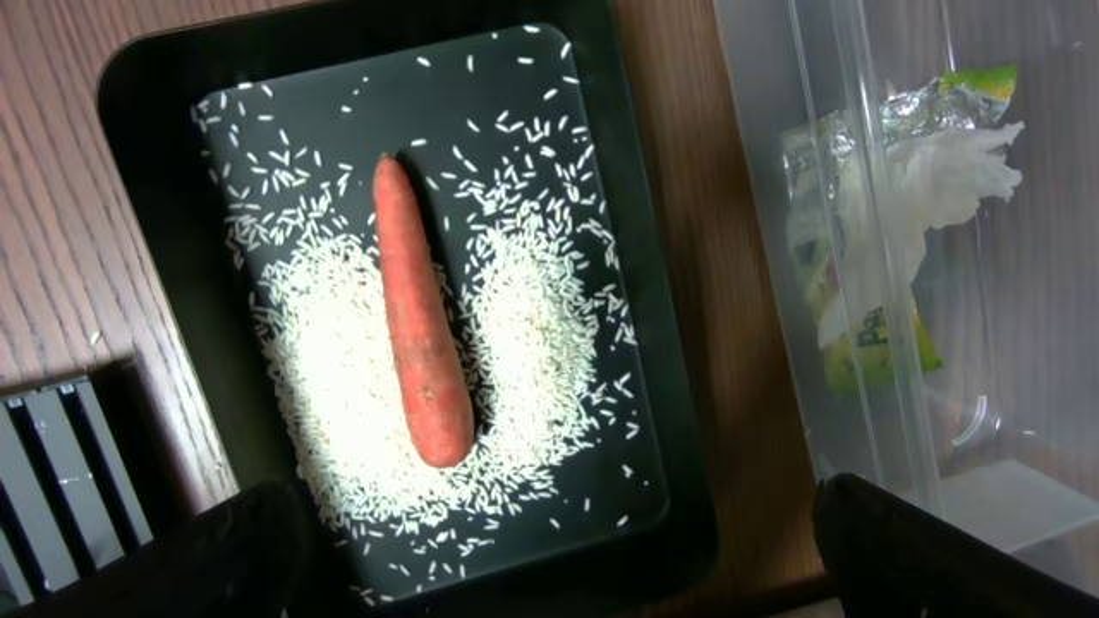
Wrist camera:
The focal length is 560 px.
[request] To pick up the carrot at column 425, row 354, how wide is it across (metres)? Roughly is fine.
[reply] I'd put it at 0.02 metres.
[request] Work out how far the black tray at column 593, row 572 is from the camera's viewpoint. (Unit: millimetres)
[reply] It's 277 millimetres away.
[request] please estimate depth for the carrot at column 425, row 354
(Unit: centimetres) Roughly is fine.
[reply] Looks like 24 centimetres.
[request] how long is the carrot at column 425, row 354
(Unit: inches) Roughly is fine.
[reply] It comes to about 5 inches.
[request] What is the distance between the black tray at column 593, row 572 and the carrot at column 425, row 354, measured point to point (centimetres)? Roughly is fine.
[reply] Looks like 14 centimetres.
